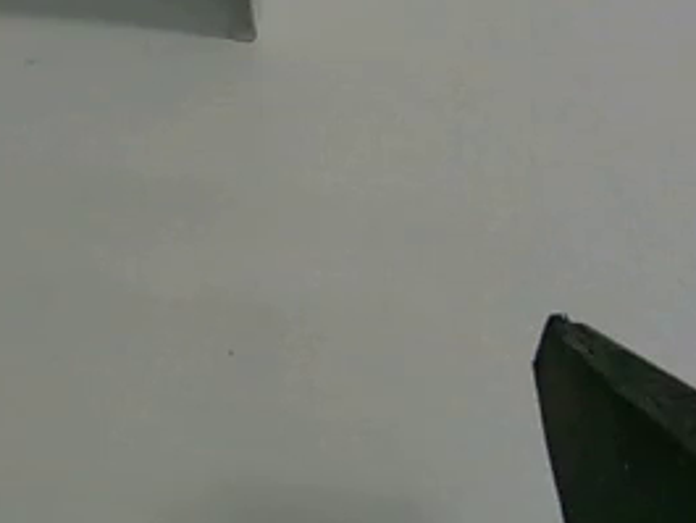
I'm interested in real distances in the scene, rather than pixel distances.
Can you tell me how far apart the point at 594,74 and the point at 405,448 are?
117mm

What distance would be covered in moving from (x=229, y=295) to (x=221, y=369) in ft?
0.062

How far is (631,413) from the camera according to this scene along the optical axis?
111mm

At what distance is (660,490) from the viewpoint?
0.104 metres

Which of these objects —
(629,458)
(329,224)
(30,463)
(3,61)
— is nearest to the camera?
(629,458)

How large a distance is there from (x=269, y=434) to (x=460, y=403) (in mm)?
43

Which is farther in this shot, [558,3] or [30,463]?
[558,3]

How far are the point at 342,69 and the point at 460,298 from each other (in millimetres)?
76

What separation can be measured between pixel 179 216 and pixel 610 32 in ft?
0.423

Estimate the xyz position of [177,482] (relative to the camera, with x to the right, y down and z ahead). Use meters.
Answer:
(-0.037, 0.047, 0.223)

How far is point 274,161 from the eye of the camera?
0.265 m

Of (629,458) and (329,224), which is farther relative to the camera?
(329,224)

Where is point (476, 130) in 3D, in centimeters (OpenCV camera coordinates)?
(3.3, -3.4, 26.9)

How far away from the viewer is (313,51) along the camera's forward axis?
0.284 metres

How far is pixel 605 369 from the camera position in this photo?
0.402 feet

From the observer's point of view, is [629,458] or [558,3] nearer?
[629,458]

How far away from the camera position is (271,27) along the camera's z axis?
288 mm

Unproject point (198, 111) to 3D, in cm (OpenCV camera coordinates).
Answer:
(-4.0, -4.0, 27.3)

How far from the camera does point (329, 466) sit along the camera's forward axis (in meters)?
0.225

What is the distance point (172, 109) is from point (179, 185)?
0.083 feet

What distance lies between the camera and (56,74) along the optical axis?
28.0cm

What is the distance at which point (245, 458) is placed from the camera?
0.226 meters

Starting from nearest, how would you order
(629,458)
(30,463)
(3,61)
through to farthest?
(629,458) → (30,463) → (3,61)
